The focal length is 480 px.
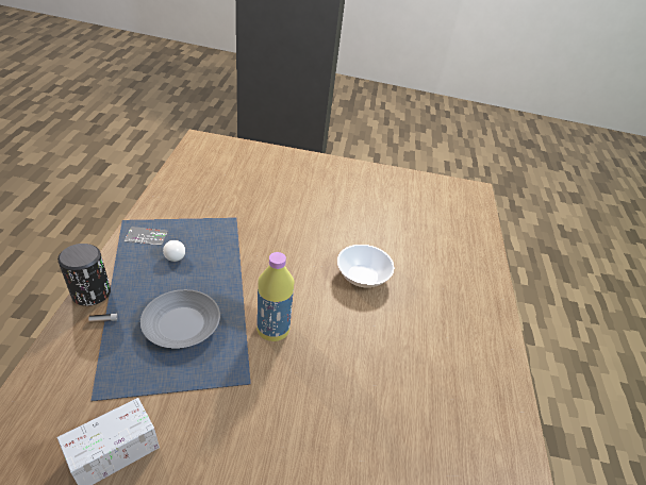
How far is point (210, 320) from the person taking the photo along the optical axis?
0.988 meters

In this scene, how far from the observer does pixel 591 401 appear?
1.991 meters

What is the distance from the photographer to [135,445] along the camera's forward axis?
75.0cm

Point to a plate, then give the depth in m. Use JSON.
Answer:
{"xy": [180, 318], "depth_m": 0.994}

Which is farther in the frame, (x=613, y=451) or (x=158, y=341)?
(x=613, y=451)

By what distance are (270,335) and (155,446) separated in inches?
11.27

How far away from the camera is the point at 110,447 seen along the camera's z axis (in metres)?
0.725

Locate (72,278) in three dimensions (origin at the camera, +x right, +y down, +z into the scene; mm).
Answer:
(-473, 69, 942)

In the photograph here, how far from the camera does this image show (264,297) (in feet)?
2.964

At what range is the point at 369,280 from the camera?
1137 mm

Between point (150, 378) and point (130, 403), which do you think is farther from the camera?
point (150, 378)

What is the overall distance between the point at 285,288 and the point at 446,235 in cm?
58.4

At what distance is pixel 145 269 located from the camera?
1.091 meters

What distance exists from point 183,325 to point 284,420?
28.8cm

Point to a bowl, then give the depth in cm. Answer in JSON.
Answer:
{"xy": [365, 265], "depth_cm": 117.3}

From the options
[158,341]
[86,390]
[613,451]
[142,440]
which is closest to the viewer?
[142,440]

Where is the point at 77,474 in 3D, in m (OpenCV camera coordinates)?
(-0.356, 0.337, 0.706)

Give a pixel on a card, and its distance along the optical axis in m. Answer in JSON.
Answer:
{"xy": [146, 235], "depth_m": 1.173}

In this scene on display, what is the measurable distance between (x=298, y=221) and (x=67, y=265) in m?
0.550

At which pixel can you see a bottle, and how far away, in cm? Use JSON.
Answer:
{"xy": [275, 299], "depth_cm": 89.8}

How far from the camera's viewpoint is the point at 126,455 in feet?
2.467
